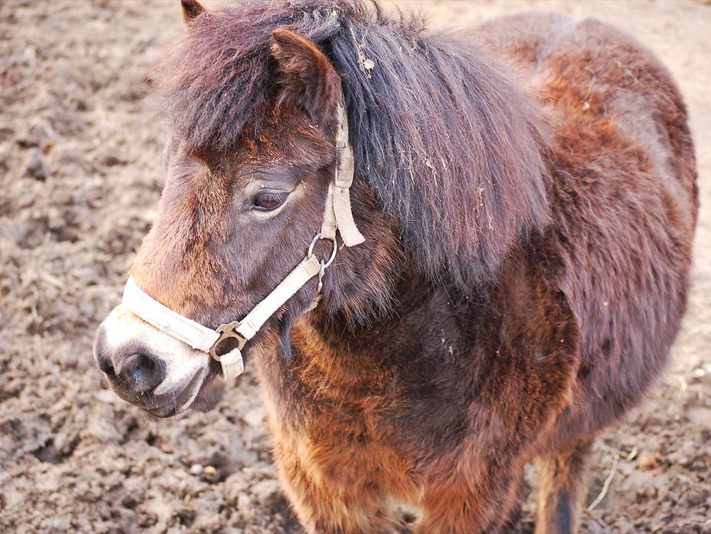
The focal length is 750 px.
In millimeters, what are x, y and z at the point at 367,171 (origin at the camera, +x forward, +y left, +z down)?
(2229, -36, -284)

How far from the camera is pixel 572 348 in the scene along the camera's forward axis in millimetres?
2710

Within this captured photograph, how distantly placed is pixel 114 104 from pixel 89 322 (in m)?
2.64

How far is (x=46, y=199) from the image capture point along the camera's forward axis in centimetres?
512

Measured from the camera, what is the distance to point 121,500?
352cm

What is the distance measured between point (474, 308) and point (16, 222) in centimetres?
350

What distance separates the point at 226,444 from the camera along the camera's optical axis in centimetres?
397

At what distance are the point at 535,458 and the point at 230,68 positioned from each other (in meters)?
2.22

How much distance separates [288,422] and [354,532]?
58 centimetres

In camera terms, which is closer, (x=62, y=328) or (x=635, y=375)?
(x=635, y=375)

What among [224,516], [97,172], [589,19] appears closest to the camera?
[224,516]

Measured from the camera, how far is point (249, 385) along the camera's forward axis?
14.5 ft

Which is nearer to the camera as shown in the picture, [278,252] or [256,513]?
[278,252]

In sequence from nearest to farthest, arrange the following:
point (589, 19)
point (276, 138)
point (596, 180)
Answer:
point (276, 138) < point (596, 180) < point (589, 19)

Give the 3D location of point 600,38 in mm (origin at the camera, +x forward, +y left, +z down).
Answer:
(3951, -1283, -1195)

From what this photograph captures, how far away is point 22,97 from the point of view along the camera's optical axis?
614 centimetres

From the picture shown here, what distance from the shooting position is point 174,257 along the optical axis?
2.10m

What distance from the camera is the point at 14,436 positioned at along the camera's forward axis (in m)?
3.66

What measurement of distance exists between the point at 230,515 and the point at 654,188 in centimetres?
248

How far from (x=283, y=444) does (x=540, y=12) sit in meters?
3.03

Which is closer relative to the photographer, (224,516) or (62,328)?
(224,516)

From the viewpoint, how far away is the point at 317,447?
8.88ft

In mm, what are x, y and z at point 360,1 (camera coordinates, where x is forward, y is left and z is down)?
(2377, -15, -838)
